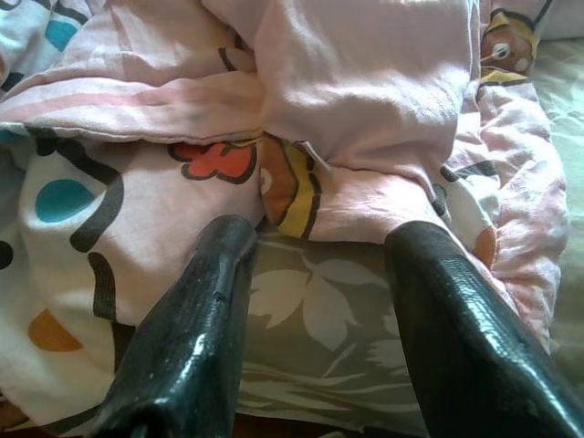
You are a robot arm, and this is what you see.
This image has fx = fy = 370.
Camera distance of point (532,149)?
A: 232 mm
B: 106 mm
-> A
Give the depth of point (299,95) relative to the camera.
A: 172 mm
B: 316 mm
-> A
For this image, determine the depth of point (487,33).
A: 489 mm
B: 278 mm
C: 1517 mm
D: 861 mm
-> B
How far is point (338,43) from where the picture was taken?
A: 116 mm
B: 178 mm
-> B
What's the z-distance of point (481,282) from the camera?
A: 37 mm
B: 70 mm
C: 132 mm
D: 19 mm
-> B
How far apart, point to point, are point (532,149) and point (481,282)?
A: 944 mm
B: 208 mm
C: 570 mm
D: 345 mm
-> B
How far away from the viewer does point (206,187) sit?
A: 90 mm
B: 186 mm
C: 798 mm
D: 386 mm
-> B
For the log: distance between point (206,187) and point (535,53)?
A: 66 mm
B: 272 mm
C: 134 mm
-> B
